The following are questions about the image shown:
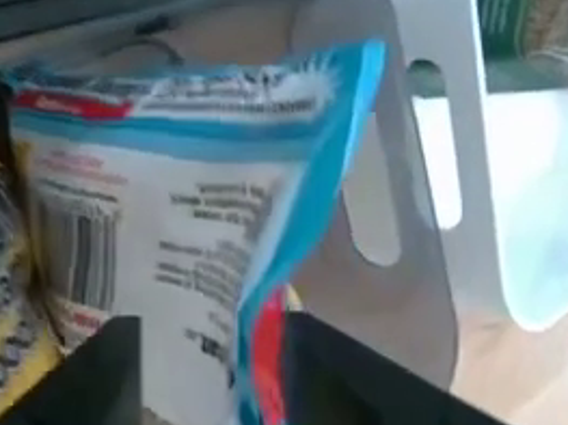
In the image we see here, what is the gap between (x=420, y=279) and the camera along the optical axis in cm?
23.1

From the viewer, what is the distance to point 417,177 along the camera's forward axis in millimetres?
226

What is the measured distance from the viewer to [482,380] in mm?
391

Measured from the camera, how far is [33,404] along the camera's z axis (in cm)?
7.0

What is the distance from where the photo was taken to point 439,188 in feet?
0.851

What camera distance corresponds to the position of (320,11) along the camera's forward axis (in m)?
0.265

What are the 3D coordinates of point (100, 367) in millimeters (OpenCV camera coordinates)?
(-22, 19, 81)

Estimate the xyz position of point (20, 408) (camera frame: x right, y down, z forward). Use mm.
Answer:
(-27, 21, 69)

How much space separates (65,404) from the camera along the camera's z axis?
7.1 cm

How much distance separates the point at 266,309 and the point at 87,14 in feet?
0.415

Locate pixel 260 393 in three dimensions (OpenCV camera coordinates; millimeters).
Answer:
(-4, 27, 107)

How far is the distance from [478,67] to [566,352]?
280 mm

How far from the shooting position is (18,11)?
17.8 centimetres

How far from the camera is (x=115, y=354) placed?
87mm
